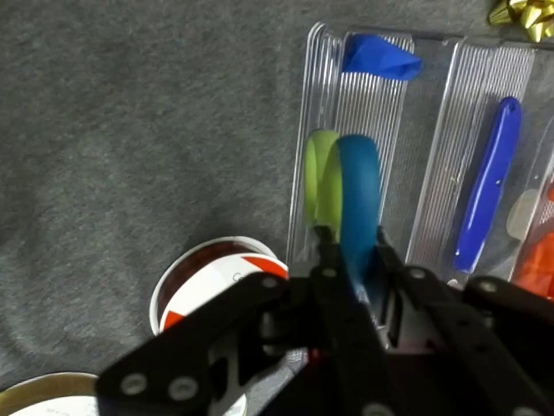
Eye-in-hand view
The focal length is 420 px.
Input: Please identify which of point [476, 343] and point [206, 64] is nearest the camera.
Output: point [476, 343]
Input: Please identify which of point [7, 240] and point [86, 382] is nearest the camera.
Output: point [7, 240]
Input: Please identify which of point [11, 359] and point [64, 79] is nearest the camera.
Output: point [64, 79]
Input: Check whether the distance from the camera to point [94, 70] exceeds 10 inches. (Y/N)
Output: N
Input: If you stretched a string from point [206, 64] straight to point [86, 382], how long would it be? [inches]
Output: 8.3 inches
